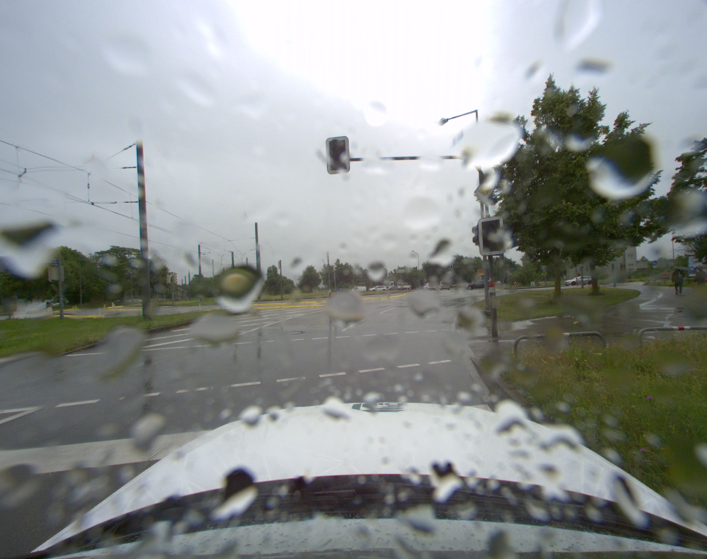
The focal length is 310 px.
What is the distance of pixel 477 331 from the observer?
9172 mm

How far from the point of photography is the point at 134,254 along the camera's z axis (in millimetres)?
77323

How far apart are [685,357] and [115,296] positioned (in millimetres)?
102739

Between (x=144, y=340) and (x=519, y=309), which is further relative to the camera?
(x=519, y=309)

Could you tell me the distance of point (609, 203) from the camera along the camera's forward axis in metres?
14.5

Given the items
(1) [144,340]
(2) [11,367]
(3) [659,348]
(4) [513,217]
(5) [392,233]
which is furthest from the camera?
(5) [392,233]

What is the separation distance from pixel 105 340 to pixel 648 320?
621 inches

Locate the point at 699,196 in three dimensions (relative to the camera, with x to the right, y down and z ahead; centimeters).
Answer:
(3922, -933, 3304)

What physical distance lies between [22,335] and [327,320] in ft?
45.4

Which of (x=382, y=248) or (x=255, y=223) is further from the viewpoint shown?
(x=382, y=248)

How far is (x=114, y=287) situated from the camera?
80.3 meters

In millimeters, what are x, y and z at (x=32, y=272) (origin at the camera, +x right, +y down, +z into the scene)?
(-53264, -1003, 55876)

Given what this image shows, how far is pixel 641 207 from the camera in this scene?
19639mm

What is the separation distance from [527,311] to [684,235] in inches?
1393

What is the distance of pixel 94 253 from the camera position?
251 ft

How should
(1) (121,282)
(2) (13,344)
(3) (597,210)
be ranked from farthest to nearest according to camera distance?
(1) (121,282) → (3) (597,210) → (2) (13,344)

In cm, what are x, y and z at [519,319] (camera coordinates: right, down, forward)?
(621, 145, 1123)

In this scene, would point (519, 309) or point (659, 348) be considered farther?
point (519, 309)

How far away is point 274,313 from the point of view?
17772 mm

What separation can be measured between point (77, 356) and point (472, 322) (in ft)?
37.4

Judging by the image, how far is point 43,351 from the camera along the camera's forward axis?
320 inches

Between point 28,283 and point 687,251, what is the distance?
96423mm

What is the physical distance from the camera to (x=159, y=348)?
324 inches
